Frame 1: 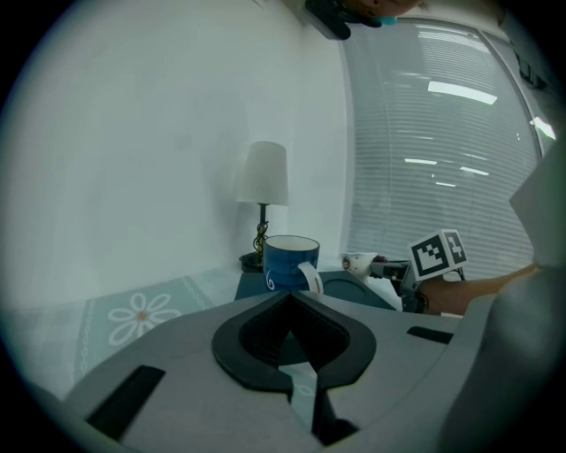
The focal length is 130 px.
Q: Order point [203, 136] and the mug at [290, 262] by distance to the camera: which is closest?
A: The mug at [290, 262].
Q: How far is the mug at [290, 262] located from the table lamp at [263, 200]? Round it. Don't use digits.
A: Twenty-two centimetres.
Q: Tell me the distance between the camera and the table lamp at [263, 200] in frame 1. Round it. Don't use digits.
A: Thirty-three centimetres.
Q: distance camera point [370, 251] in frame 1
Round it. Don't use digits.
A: Fifty-one centimetres.
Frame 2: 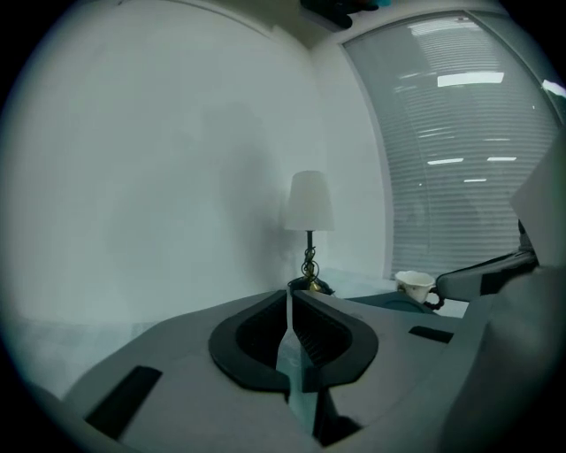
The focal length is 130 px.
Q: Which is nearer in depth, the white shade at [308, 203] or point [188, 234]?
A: Point [188, 234].
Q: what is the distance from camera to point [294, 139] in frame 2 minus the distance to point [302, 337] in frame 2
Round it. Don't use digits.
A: Forty-one centimetres.
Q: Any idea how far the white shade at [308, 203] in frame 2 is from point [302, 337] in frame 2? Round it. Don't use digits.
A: Thirty-one centimetres.
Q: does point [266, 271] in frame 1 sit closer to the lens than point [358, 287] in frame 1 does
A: Yes.
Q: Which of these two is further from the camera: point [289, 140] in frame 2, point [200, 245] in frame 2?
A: Point [289, 140] in frame 2.
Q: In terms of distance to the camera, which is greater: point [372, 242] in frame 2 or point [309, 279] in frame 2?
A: Point [372, 242] in frame 2.
